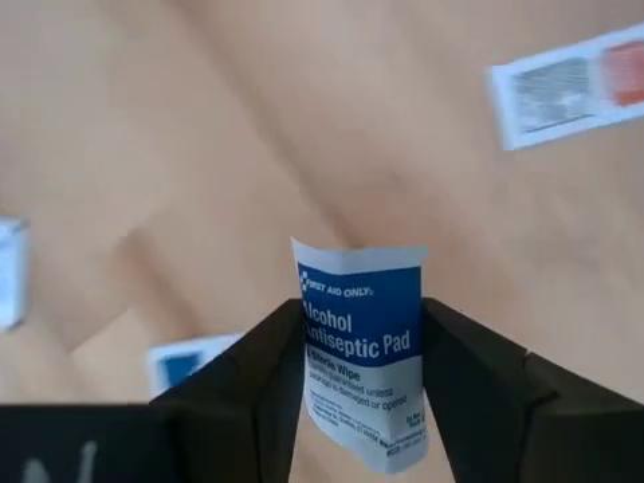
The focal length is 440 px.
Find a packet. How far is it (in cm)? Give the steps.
Location: (599, 82)
Endpoints: (574, 45), (596, 127)
Apparent size = √((596 - 574)² + (127 - 45)²) = 85 px
True size ≈ 3.1 cm
Distance from the camera = focal length × true size / apparent size = 440 × 3.1 / 85 = 16.0 cm
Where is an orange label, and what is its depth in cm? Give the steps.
Location: (629, 67)
Endpoints: (623, 45), (636, 102)
Apparent size = √((636 - 623)² + (102 - 45)²) = 58 px
True size ≈ 2.1 cm
Distance from the camera = focal length × true size / apparent size = 440 × 2.1 / 58 = 15.9 cm
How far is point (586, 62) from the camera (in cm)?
15.8
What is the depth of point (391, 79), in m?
0.17
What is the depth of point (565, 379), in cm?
6.5
